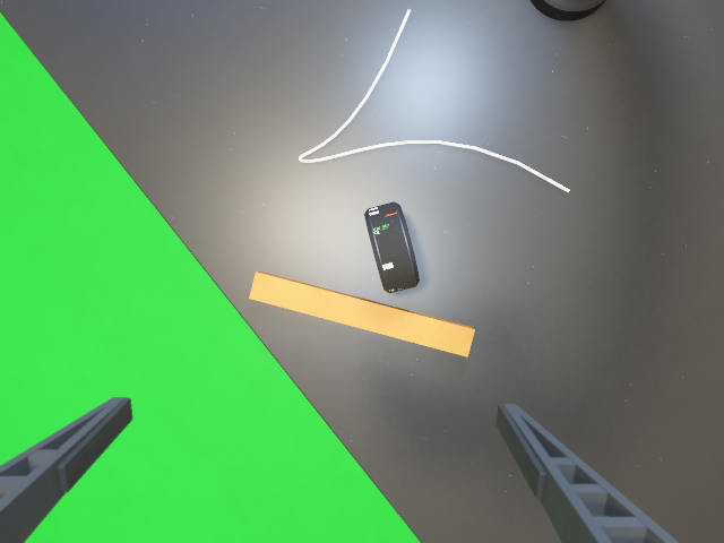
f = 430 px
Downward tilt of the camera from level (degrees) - 86 degrees
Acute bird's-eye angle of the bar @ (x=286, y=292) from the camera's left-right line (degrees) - 15 degrees
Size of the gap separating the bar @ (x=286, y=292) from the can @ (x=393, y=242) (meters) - 0.018 meters
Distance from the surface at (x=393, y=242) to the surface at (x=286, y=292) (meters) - 0.136 meters
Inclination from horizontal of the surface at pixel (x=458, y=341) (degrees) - 0 degrees
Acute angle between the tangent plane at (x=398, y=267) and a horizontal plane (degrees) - 29 degrees
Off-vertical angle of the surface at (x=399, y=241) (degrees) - 87 degrees
